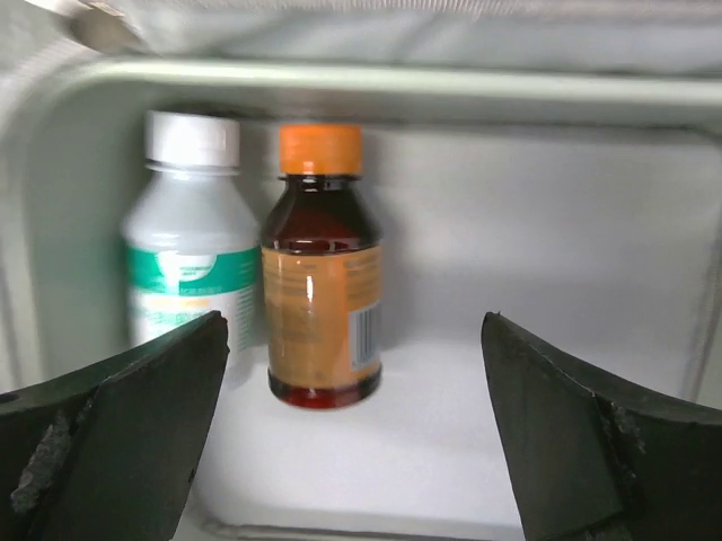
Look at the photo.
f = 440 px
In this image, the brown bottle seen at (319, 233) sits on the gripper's left.
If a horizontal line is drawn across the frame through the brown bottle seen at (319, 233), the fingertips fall below it.
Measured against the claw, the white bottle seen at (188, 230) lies left.
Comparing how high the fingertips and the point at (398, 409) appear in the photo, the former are higher.
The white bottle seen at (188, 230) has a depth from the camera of 146 millimetres.
